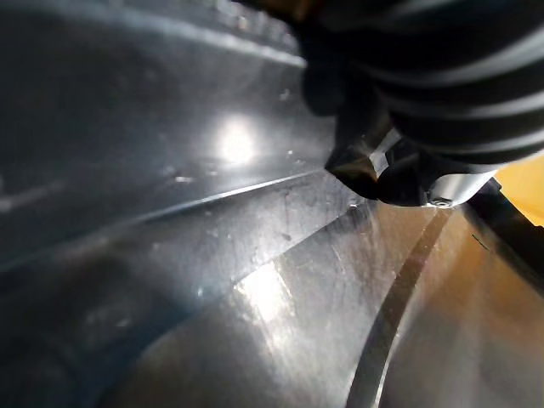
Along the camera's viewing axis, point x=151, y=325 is 7.8 cm out.
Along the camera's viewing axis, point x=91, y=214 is 7.5 cm out.
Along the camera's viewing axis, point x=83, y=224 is 7.6 cm out.
